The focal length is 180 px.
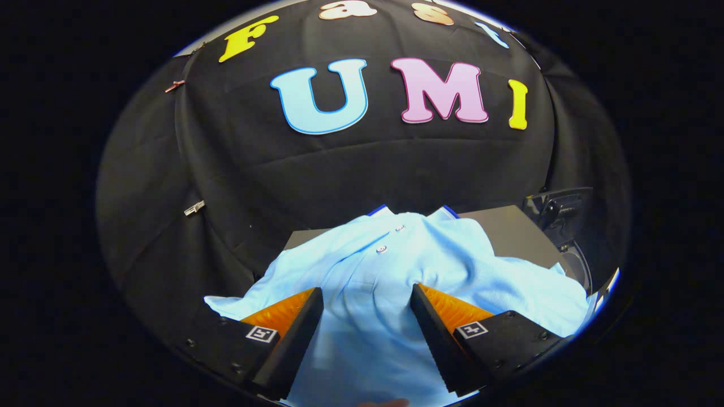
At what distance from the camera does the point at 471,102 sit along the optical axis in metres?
0.480

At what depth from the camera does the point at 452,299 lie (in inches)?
4.02

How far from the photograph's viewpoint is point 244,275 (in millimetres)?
707

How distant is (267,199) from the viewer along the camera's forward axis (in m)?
0.657

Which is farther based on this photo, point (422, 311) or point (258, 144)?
point (258, 144)

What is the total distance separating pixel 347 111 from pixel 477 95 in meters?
0.504

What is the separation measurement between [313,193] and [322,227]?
18.2cm

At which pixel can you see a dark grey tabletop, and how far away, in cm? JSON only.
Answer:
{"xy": [509, 226], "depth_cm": 20.6}

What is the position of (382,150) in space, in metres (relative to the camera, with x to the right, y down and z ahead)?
(0.050, -0.219, 0.589)

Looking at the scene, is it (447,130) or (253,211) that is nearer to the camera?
(447,130)

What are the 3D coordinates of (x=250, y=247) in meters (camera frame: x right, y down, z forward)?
(-0.566, 0.231, 0.730)

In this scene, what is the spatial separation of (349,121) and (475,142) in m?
0.488

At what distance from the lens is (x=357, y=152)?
0.588 m

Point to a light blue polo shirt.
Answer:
[374,276]

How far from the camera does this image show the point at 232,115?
1.424 ft

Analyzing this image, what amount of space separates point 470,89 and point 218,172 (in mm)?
1046

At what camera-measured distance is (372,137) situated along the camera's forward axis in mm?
563

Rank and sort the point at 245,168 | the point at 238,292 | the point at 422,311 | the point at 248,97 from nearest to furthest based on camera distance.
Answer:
the point at 422,311, the point at 248,97, the point at 245,168, the point at 238,292

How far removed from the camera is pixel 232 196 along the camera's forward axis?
0.610 metres
